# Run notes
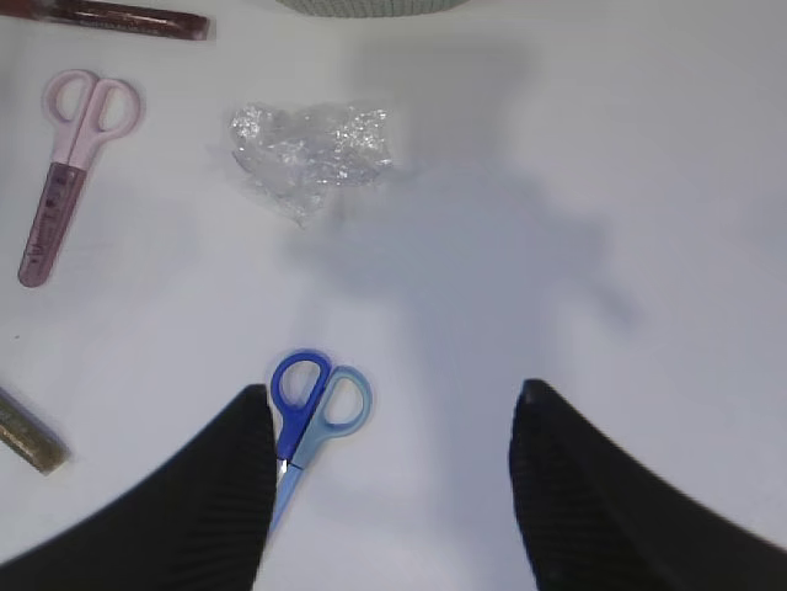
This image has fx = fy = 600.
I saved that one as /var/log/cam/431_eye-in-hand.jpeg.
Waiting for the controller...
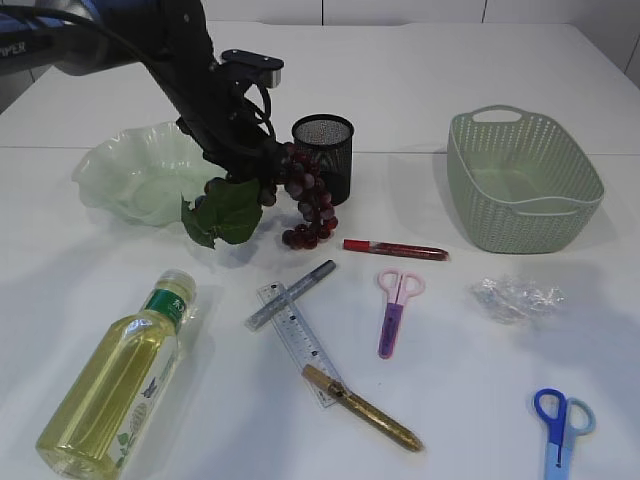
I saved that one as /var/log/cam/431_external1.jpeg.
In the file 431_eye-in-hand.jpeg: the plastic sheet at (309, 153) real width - 8.3 centimetres.
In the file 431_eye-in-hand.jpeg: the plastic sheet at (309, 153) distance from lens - 33.0 centimetres.
